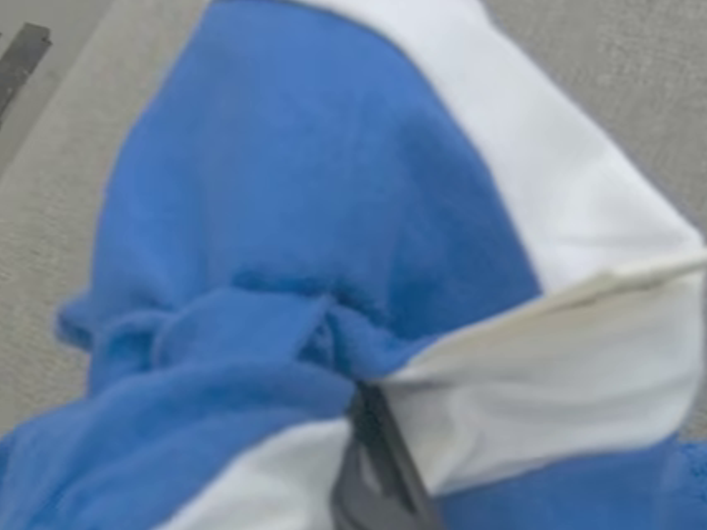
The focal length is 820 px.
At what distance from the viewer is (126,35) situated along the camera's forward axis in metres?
0.375

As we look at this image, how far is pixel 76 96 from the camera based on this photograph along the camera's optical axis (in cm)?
36.6

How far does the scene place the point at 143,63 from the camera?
36.2 cm

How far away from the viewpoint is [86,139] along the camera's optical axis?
0.350 metres

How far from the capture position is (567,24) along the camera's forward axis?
32.5cm

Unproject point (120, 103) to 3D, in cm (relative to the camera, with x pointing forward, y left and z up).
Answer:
(35.4, 10.4, 7.2)

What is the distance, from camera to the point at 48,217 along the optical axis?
33.5 centimetres

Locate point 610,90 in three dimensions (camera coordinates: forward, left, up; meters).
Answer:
(0.310, -0.092, 0.063)

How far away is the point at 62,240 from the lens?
32.6 centimetres

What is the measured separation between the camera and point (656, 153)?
296 millimetres

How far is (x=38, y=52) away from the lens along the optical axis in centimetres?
86.8
